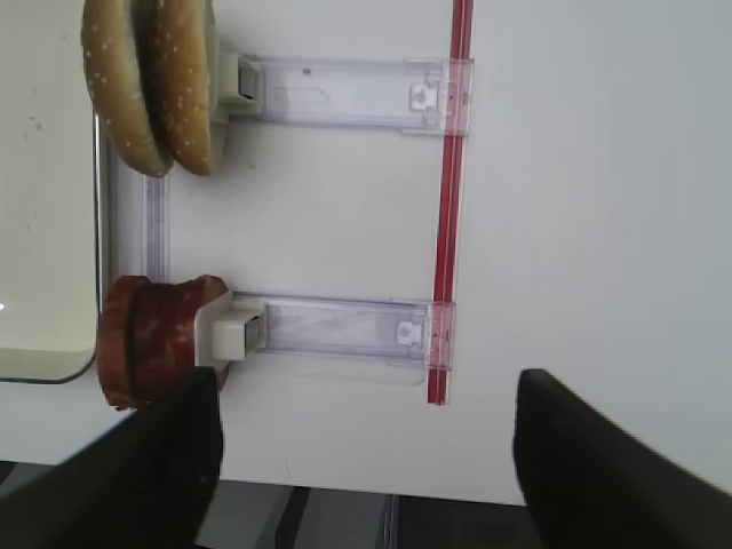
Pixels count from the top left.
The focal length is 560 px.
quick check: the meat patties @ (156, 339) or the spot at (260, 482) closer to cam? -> the meat patties @ (156, 339)
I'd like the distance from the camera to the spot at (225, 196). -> 12.3 inches
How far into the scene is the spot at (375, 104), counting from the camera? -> 11.8 inches
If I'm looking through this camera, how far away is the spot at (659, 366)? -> 12.2 inches
